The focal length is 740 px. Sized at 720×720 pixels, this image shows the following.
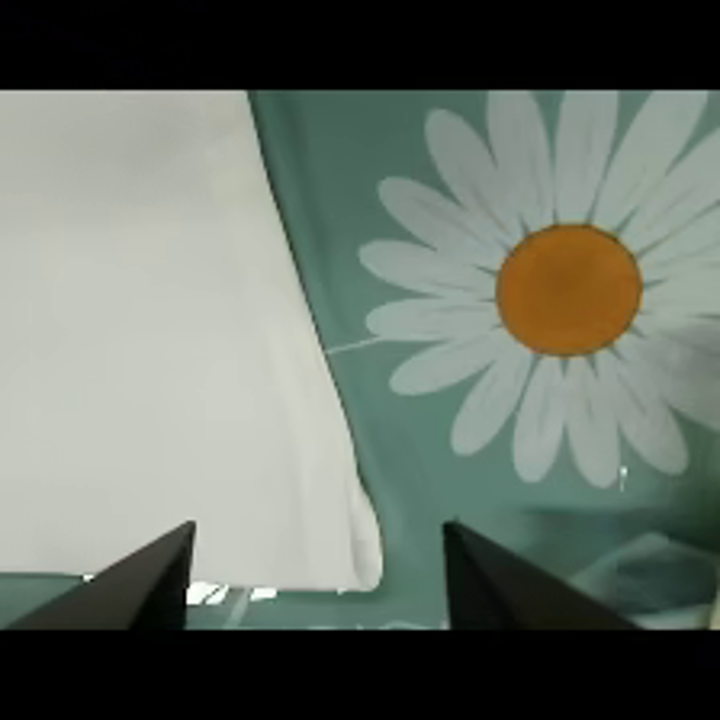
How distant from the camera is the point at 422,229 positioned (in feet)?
0.691

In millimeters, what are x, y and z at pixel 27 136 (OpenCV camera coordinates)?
(-97, -90, 252)

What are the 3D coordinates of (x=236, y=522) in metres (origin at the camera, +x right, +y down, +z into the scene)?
(-0.029, 0.046, 0.281)

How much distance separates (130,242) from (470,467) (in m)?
0.137

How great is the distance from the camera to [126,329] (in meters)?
0.266

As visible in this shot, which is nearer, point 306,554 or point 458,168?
point 458,168

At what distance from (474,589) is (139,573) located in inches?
2.99

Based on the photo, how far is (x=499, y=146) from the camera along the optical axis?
0.194m

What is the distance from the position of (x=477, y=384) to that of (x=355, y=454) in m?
0.050

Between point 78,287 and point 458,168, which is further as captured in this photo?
point 78,287

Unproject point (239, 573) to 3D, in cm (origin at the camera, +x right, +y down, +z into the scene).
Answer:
(-2.9, 6.8, 29.0)

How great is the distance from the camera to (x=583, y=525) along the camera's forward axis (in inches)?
8.98

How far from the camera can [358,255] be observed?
221 mm

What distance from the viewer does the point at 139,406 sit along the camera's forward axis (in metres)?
0.277

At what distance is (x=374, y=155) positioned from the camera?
20.8 cm

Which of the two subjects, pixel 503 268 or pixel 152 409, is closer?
pixel 503 268

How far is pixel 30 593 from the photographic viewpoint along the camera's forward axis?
0.338 meters

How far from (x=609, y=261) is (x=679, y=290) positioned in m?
0.019

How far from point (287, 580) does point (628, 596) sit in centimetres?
12.0

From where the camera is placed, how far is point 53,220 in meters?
0.261

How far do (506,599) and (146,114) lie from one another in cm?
17.9
